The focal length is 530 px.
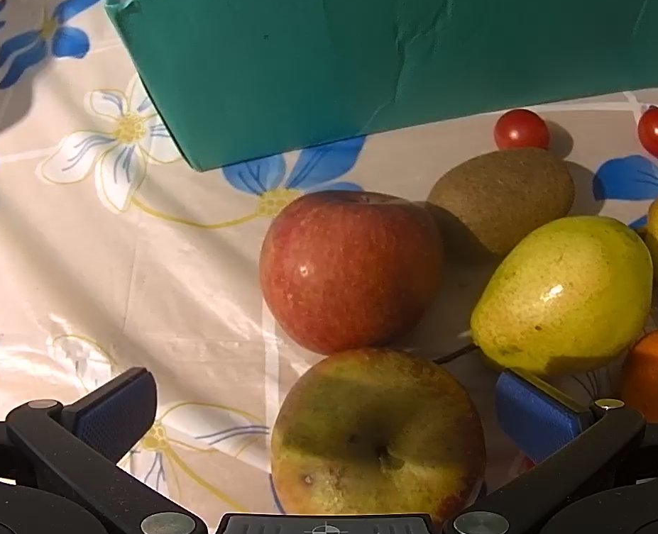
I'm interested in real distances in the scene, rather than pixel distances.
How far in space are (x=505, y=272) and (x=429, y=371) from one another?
0.045 metres

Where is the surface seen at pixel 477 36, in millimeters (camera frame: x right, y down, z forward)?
(63, -96, 202)

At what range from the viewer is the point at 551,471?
2.90 inches

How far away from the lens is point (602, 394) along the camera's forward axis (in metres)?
0.194

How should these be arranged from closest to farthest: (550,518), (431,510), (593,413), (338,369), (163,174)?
(550,518) → (593,413) → (431,510) → (338,369) → (163,174)

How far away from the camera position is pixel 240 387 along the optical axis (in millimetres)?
213

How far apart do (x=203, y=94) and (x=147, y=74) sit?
26 mm

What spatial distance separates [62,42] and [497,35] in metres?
0.292

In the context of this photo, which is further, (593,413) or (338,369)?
(338,369)

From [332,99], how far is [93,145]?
0.463ft

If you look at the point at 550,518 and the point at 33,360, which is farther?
the point at 33,360

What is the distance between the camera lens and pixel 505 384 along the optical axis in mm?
129

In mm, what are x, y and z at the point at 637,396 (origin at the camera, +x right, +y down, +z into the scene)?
(115, 50, 171)

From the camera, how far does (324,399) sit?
0.504ft

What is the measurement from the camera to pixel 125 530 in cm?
6.0

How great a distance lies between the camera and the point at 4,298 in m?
0.239

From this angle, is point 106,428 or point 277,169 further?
point 277,169

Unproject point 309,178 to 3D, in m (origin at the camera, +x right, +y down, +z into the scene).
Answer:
(-0.009, -0.042, 0.250)

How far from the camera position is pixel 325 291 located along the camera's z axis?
0.169 m

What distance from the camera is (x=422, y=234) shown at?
0.178 metres

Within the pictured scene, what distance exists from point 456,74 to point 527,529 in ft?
0.672

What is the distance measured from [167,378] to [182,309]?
0.032 meters

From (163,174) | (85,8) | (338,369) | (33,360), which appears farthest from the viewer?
(85,8)
